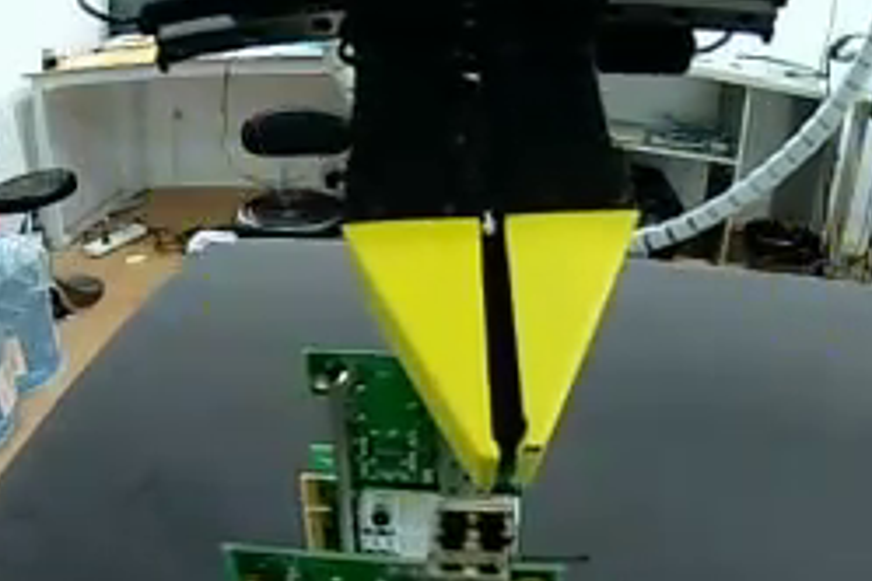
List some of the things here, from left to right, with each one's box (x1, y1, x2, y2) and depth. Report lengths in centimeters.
1. black stool: [238, 108, 350, 238]; 187.8 cm
2. green circuit board: [305, 350, 466, 490]; 21.2 cm

